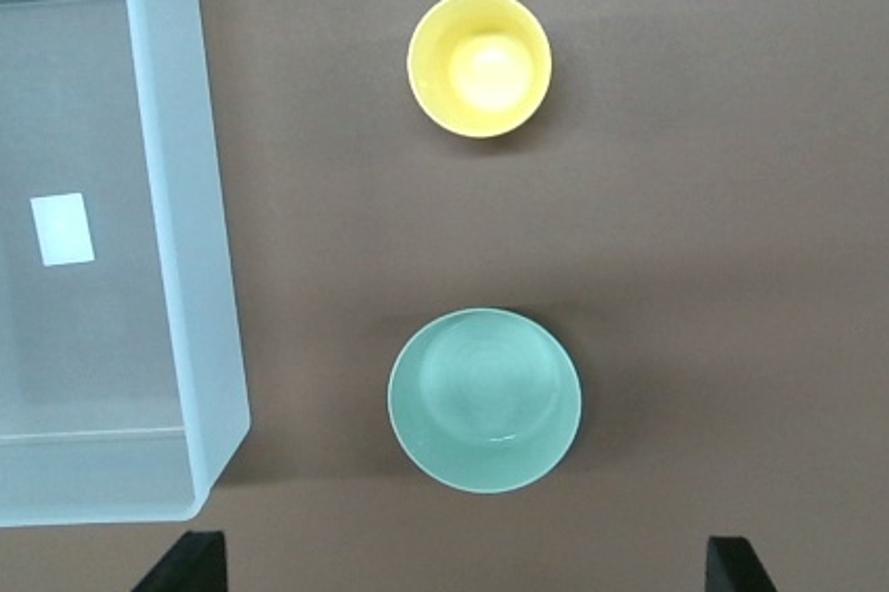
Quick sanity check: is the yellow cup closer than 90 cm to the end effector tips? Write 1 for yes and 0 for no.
1
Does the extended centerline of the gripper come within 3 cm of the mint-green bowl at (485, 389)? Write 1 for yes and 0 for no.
0
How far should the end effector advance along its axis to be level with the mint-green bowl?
38.1 cm
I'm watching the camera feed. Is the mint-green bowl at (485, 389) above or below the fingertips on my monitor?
above
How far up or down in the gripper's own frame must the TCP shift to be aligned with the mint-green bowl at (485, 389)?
7.1 cm down
